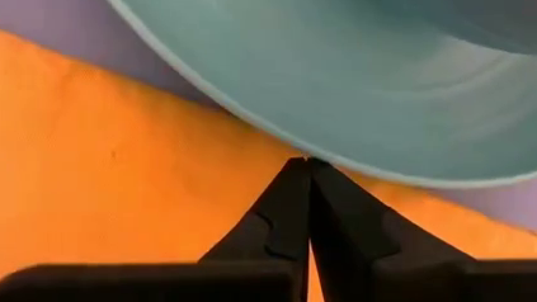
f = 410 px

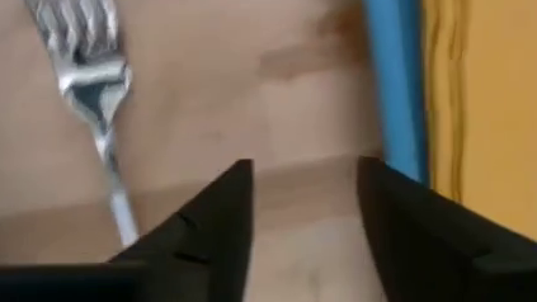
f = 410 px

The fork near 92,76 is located 82 millimeters from the end effector's fingertips.
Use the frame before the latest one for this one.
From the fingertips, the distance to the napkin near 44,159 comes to 67 millimeters.
